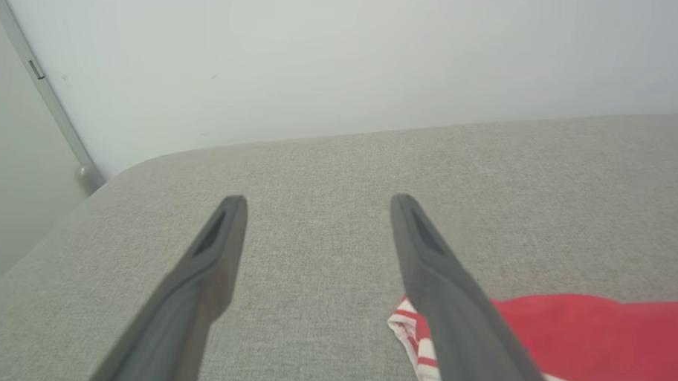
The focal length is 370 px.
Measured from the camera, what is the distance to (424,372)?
0.19 m

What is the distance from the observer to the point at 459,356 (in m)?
0.07

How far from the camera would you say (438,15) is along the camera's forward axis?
555 millimetres

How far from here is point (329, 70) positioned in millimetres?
624

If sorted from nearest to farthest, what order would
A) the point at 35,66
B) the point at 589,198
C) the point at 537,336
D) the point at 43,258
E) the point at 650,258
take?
the point at 537,336, the point at 650,258, the point at 589,198, the point at 43,258, the point at 35,66

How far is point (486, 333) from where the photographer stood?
0.214ft

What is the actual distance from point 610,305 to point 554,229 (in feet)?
0.25

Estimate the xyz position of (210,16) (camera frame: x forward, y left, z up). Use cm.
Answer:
(59.3, 21.6, 29.2)

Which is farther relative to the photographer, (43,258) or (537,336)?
(43,258)

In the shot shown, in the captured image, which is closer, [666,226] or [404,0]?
[666,226]

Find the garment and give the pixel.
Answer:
(639, 348)

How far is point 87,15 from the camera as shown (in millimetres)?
610

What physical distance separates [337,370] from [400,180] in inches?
7.53

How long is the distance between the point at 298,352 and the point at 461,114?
0.54 m

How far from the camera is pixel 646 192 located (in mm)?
286

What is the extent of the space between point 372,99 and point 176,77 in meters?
0.37

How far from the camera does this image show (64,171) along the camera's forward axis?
73.6 centimetres

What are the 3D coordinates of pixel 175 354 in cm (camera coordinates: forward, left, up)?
(6.6, 3.0, -3.0)
